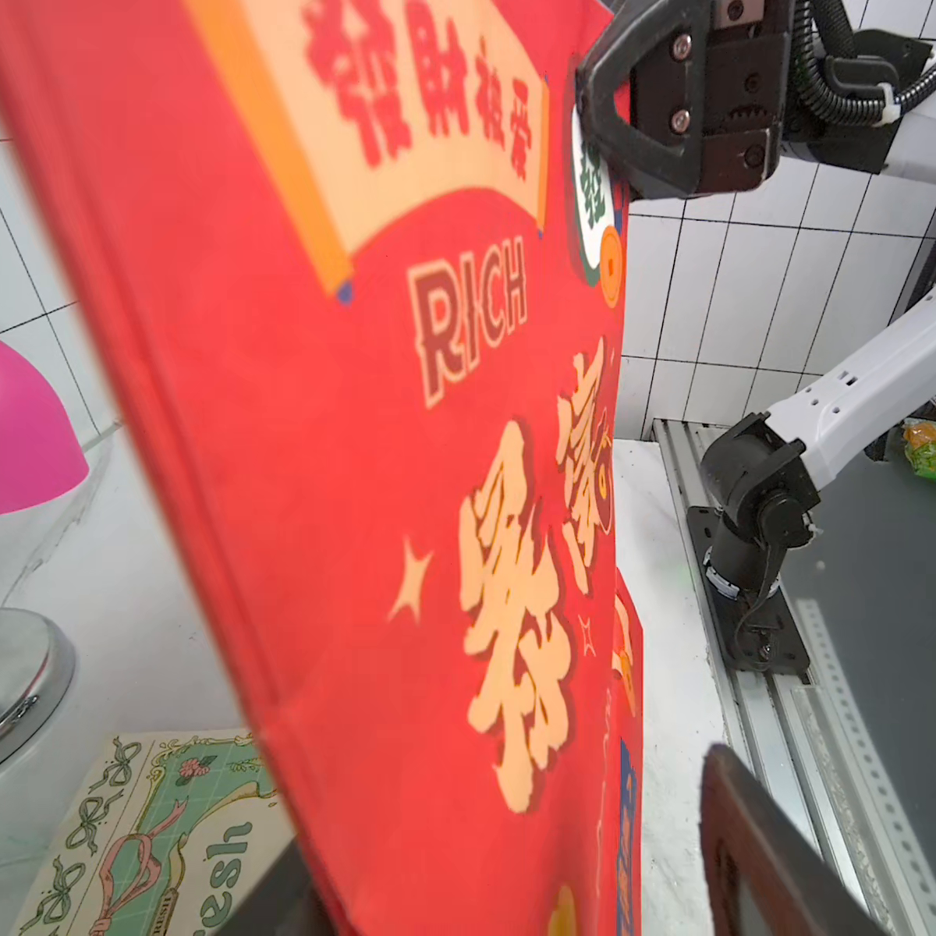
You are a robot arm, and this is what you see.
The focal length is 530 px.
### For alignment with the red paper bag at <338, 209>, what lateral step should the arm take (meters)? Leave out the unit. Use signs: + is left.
0.018

